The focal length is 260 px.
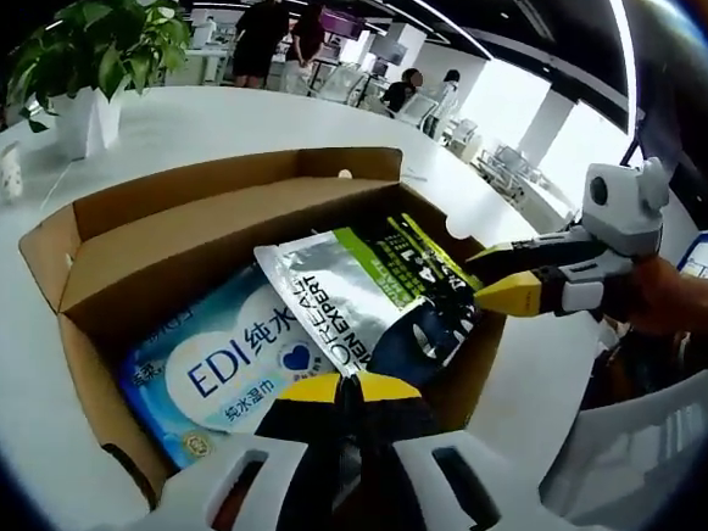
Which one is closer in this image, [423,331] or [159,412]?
[159,412]

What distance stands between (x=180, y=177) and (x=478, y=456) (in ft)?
0.958

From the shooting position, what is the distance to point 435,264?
19.9 centimetres

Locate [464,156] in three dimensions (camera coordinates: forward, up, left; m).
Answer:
(4.306, 2.080, -2.137)

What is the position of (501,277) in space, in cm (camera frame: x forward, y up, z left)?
(18.7, -1.0, -12.1)

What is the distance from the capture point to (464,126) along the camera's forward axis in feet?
13.569

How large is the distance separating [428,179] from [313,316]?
1.744ft

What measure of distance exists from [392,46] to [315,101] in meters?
3.452

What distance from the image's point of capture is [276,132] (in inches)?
18.38

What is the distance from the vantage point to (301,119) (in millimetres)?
575

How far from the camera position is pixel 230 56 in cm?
169.4

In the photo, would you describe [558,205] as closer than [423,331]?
No

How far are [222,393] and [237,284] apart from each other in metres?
0.066

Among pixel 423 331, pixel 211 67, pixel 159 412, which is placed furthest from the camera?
pixel 211 67

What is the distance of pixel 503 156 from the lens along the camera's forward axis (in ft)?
12.244

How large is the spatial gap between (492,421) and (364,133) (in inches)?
28.45

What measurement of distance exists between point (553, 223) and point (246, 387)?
237.4cm

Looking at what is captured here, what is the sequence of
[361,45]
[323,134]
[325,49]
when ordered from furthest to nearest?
[361,45] → [325,49] → [323,134]

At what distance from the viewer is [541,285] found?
0.389ft

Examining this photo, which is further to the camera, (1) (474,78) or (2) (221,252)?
(1) (474,78)

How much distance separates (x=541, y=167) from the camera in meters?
3.686

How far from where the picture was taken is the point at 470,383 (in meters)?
0.127

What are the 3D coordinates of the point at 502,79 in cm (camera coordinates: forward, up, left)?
(382.3, 404.0, -328.7)
